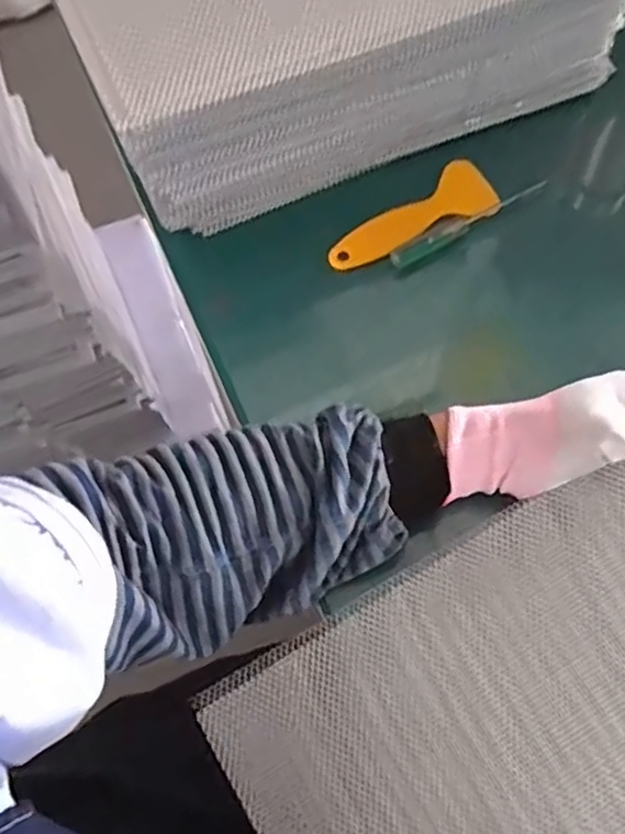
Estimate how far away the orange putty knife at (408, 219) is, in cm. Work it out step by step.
Edges: (326, 255), (492, 185)
Physical size parallel to the image plane ~ 12.6 cm
Apparent size = sqrt((492 - 326)**2 + (255 - 185)**2) = 180 px
Focal length ~ 690 px
Distance from the camera = focal length * physical size / apparent size = 690 * 12.6 / 180 = 48.3 cm
